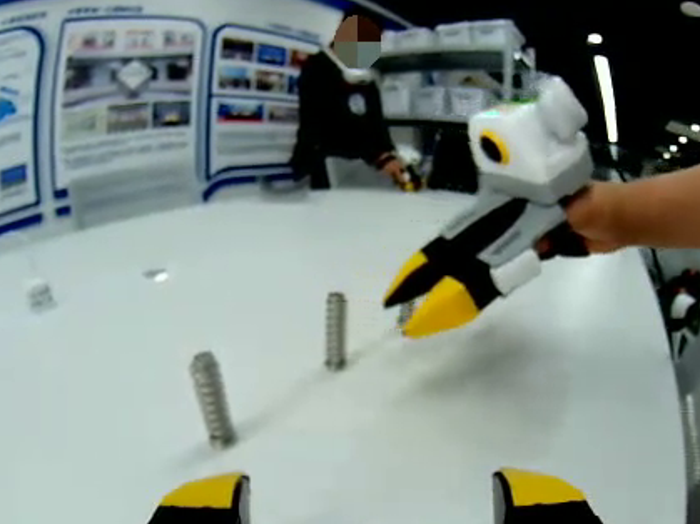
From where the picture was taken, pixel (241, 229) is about 0.706 metres away.
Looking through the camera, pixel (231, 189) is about 2.327 metres away.
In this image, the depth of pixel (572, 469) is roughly 0.150 metres.
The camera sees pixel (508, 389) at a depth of 0.230 metres.
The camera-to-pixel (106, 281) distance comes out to 0.414 metres.
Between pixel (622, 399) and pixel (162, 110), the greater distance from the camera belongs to pixel (162, 110).
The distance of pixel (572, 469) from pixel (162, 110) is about 2.326 metres.
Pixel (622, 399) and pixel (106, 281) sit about 0.605 metres from each other.
